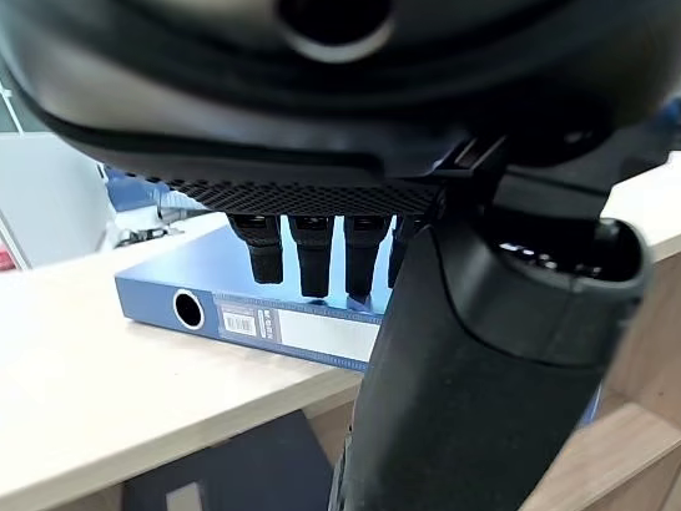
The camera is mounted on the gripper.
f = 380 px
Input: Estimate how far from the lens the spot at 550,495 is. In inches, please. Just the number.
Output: 17.6
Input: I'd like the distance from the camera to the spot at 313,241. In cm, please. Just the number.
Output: 14.8
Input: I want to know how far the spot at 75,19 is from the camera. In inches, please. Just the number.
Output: 1.7
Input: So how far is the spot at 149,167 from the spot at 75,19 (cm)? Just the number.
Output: 2.4
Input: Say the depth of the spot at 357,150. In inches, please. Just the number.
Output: 2.3
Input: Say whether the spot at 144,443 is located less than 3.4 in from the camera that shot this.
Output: No
